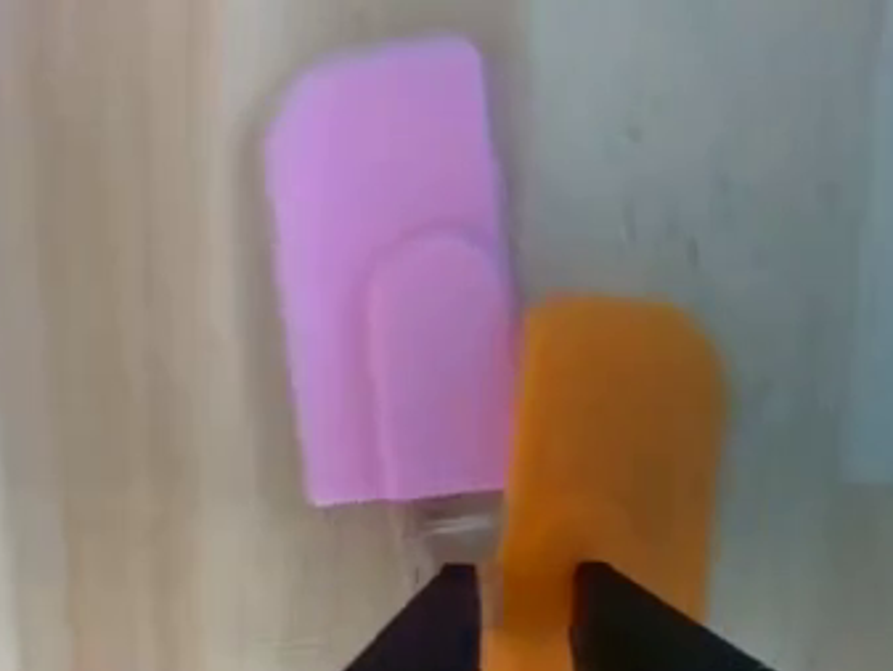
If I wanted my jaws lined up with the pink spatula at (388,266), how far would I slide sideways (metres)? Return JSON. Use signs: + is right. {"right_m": -0.020}
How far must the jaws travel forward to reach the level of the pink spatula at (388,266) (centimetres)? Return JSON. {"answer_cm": 1.6}
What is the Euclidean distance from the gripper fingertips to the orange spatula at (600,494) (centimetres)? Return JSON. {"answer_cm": 1.6}
